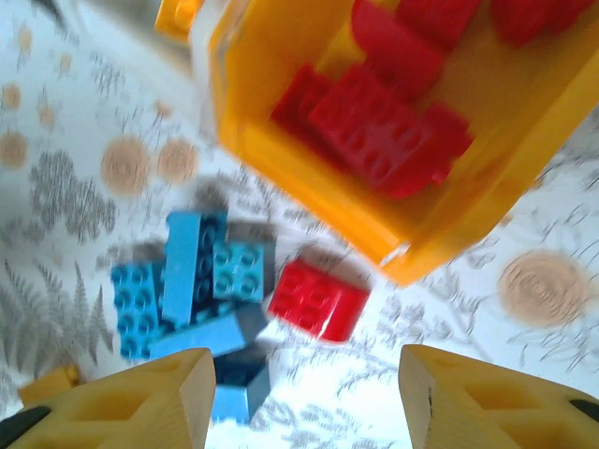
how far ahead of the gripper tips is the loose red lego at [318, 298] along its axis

9.1cm

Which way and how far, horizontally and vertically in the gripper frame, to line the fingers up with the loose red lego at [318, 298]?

right by 0.8cm, then down by 4.7cm

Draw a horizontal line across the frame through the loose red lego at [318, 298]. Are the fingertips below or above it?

below

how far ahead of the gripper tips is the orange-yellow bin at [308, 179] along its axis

9.1cm

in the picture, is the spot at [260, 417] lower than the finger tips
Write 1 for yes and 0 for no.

1

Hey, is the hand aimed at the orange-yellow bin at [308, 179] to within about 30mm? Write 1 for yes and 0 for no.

1

